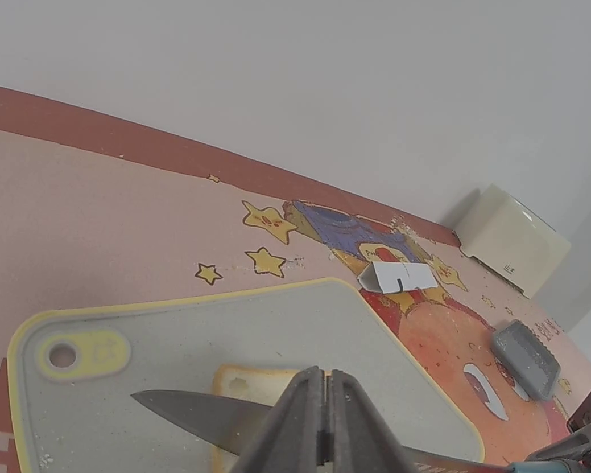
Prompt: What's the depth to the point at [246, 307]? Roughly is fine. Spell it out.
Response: twenty centimetres

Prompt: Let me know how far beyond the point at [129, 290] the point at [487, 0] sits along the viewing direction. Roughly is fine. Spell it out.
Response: nineteen centimetres

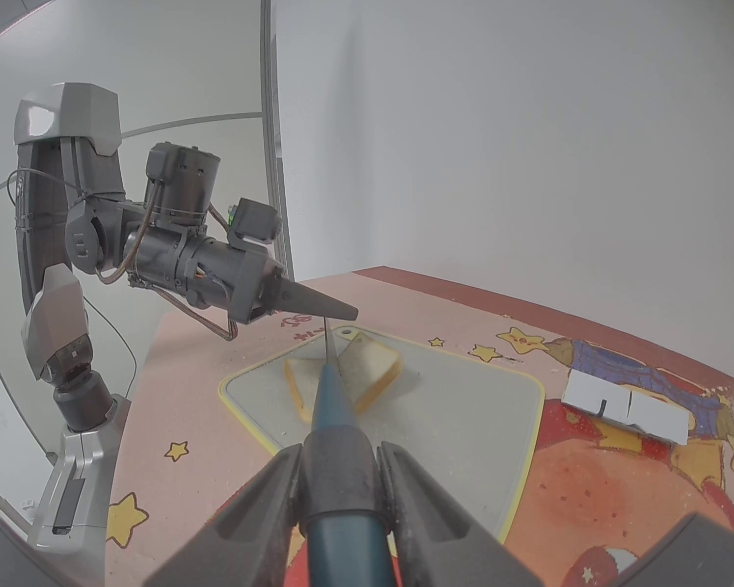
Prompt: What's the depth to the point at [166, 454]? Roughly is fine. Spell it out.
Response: thirteen centimetres

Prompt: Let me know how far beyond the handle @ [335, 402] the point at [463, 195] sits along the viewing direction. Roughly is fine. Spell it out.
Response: forty-two centimetres

